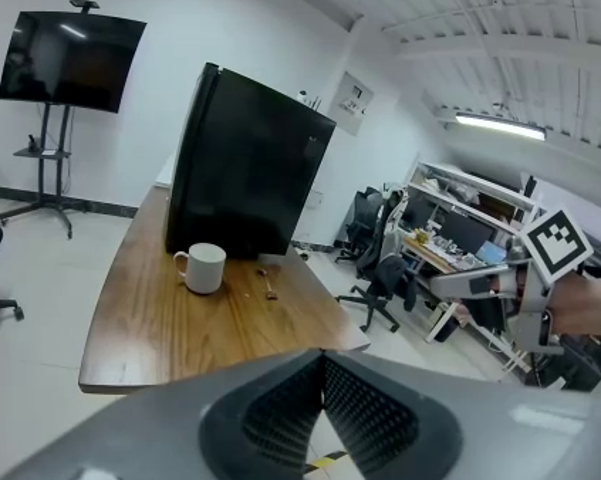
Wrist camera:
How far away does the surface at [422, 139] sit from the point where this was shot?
~298.4 centimetres

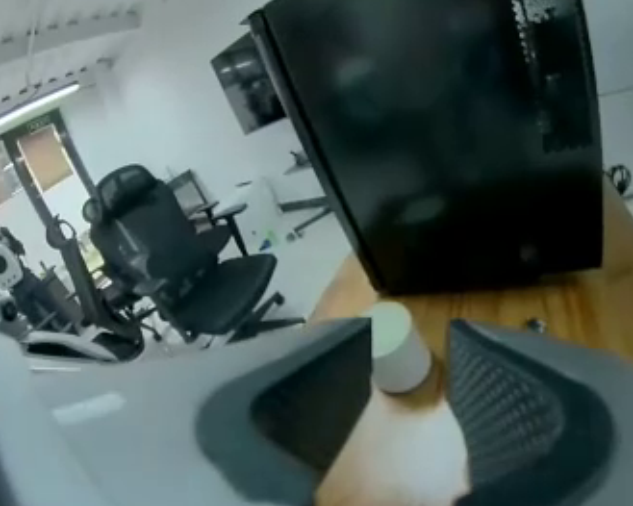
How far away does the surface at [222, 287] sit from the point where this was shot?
~155.3 centimetres

